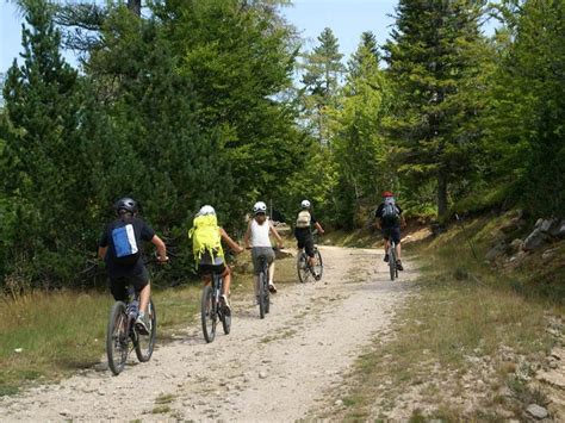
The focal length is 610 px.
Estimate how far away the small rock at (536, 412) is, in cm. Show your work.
Edges: (526, 406), (547, 416)
Real size ≈ 19.6 cm
Size in the image = √((547 − 526)² + (416 − 406)²) = 23 px
Distance = focal length × real size ÷ size in the image = 610 × 19.6 ÷ 23 = 519.8 cm
